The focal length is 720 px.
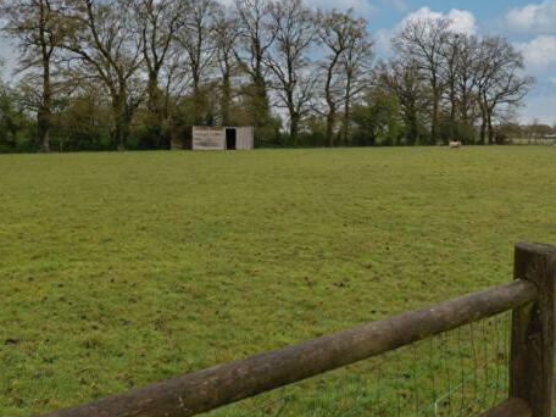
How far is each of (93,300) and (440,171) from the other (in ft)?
67.5

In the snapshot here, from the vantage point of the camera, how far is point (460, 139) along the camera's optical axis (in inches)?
2548

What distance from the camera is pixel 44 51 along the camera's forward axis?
1780 inches

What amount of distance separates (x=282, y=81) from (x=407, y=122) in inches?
501

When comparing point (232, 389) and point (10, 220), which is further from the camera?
point (10, 220)

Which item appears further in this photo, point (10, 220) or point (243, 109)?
point (243, 109)

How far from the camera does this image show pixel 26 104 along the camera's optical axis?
46853 mm

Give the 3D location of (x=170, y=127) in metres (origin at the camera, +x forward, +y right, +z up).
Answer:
(52.22, -7.86, 5.99)

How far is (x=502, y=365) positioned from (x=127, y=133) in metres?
47.9

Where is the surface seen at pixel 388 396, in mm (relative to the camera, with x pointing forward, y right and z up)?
(5045, 746, -1252)

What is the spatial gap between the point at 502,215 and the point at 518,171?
538 inches

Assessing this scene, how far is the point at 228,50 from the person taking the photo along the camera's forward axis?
185ft

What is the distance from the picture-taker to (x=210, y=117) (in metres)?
54.1

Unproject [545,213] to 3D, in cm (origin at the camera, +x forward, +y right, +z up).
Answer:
(1420, 524, -7)

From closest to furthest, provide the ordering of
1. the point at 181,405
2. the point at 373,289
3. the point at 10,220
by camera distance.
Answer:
the point at 181,405 < the point at 373,289 < the point at 10,220

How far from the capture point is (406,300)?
7.52 meters

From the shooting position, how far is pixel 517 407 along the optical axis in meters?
3.12

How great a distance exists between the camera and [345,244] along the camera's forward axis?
1082cm

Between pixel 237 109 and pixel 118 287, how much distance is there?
47.2 metres

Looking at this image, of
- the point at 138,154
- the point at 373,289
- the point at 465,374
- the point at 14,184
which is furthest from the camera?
the point at 138,154

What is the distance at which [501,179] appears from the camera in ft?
74.0

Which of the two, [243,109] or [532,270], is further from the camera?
[243,109]

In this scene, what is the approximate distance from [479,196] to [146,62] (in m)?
38.7
